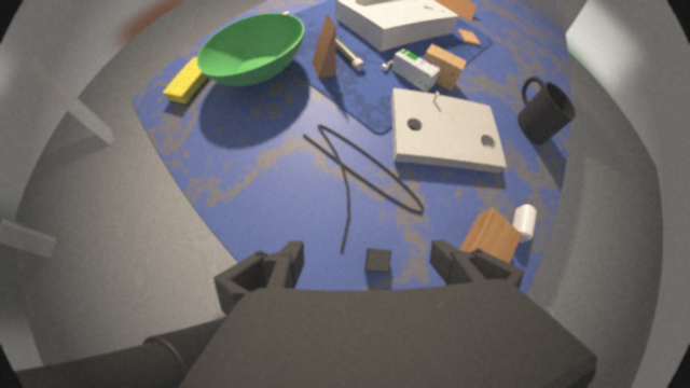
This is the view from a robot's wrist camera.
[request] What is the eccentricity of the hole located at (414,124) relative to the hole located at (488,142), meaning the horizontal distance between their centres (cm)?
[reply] 11 cm.
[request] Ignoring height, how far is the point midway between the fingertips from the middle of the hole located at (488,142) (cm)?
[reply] 24 cm.
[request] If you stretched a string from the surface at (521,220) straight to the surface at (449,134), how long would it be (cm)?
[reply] 15 cm.
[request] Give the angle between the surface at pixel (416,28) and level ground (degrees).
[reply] 90 degrees.
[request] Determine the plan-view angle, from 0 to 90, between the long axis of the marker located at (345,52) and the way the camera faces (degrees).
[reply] 32 degrees.
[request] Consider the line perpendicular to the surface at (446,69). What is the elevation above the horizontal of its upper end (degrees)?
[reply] 1 degree.
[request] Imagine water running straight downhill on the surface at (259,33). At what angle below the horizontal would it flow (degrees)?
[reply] 52 degrees.
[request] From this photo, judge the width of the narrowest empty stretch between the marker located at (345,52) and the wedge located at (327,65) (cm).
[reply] 2 cm.
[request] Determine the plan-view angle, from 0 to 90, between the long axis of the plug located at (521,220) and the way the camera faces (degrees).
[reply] 26 degrees.
